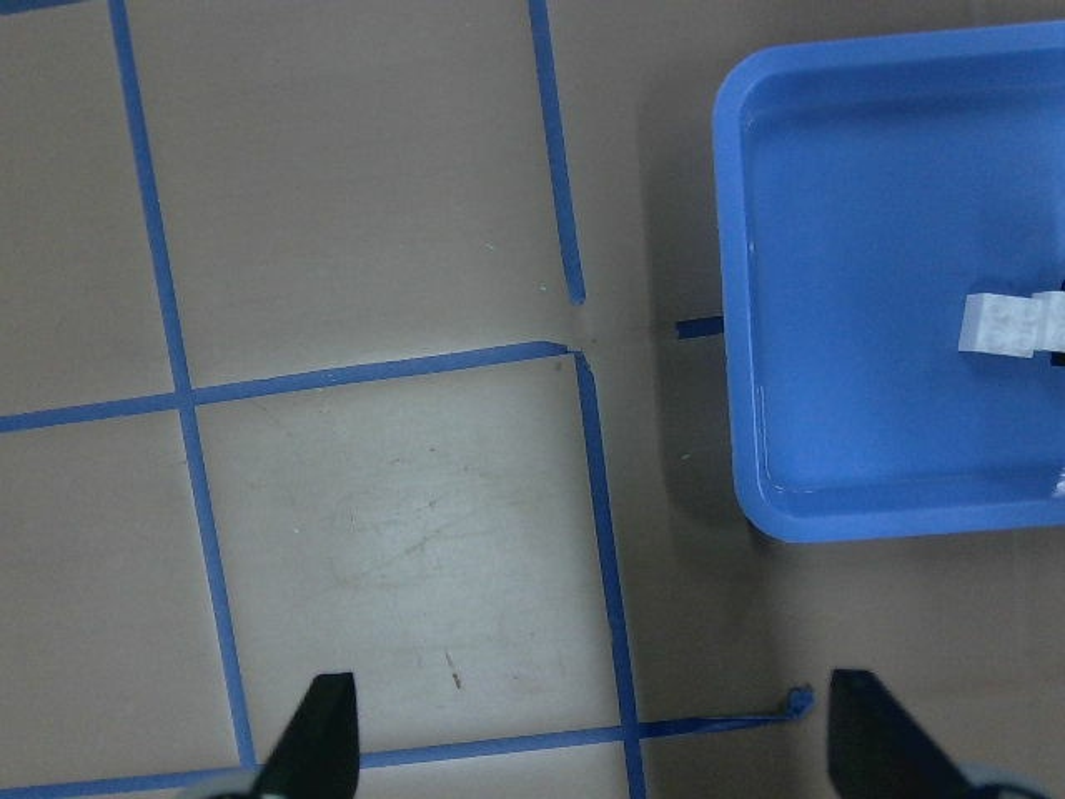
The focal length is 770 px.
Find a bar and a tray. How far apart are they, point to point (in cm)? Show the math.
Bar: pixel (1005, 322), depth ≈ 41.9 cm
Tray: pixel (736, 335), depth ≈ 41.5 cm
Gap in the image plane ≈ 14.9 cm
Depth gap = 41.9 - 41.5 = 0.4 cm
Distance = sqrt(gap in the image plane^2 + depth gap^2) = sqrt(14.9^2 + 0.4^2) = 14.9 cm
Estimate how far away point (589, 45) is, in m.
0.436
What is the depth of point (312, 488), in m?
0.468
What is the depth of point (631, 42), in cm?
43.5
